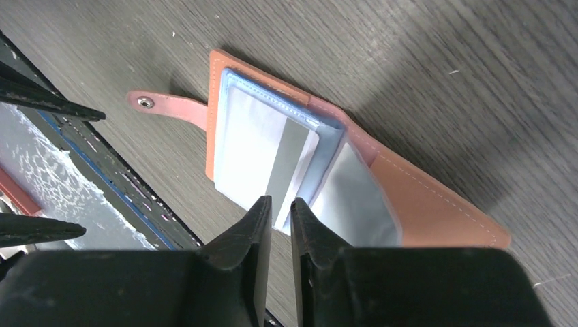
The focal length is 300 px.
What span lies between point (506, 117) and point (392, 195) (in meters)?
0.05

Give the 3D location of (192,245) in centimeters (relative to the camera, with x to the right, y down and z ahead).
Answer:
(-10.1, 8.6, 32.1)

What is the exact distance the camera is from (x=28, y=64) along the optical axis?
290mm

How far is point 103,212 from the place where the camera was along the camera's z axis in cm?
41.2

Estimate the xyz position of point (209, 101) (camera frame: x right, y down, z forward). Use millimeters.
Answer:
(-45, -39, 173)

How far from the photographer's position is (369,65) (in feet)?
0.40

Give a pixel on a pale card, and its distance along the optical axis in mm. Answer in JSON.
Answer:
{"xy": [266, 157], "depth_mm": 166}

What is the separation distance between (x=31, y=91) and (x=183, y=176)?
124mm

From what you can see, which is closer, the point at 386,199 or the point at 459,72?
the point at 459,72

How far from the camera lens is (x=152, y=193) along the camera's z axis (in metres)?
0.30

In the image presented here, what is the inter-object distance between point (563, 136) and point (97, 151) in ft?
1.21

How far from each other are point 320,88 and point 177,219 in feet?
0.75

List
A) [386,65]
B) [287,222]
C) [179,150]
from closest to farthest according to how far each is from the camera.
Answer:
[386,65] < [287,222] < [179,150]

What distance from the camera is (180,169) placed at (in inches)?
9.63

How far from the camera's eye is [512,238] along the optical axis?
12.9 cm

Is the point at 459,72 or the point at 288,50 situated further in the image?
the point at 288,50

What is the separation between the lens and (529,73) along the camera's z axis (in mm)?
96

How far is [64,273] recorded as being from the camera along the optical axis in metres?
0.03
